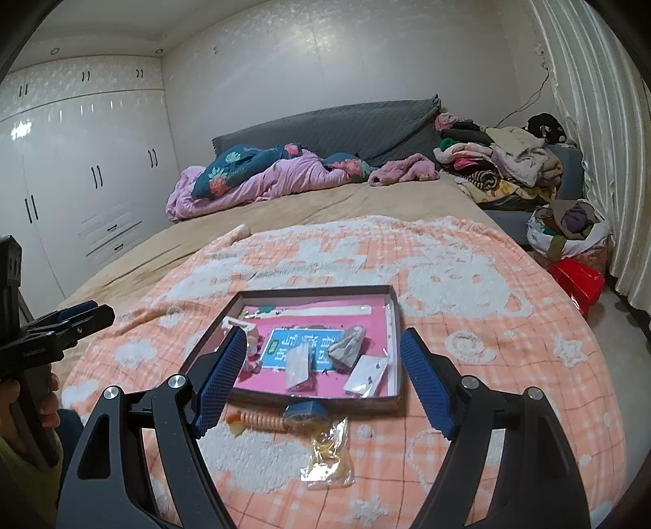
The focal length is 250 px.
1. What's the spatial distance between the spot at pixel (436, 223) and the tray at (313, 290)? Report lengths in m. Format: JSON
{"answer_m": 0.49}
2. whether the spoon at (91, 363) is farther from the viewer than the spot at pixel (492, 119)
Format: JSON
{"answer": null}
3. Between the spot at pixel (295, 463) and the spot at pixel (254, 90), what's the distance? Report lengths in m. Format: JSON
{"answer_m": 2.71}
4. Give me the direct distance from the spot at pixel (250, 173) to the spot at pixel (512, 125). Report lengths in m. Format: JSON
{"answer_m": 2.22}
